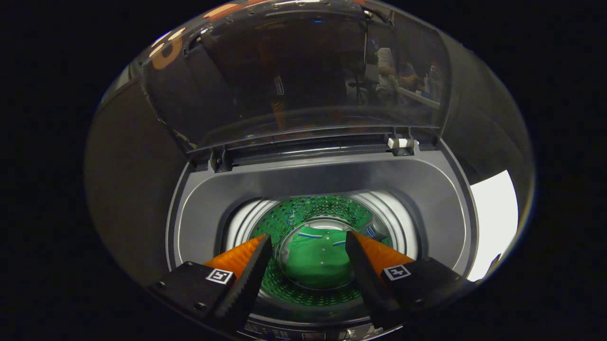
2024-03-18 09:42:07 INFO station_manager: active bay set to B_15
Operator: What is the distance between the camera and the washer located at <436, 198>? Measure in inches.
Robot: Roughly 5.7 inches.
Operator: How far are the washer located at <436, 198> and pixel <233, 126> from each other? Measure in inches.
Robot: I get 12.1 inches.
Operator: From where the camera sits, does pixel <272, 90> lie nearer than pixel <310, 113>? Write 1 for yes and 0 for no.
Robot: 1
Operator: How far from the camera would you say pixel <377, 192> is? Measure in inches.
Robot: I'd estimate 8.5 inches.
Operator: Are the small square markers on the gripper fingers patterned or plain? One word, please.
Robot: Patterned
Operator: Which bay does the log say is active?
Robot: The log says the active bay is B_15.
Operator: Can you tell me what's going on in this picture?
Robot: A gripper with two orange-and-black fingers is reaching toward the open top of a grey machine with a round drum that has green material inside.
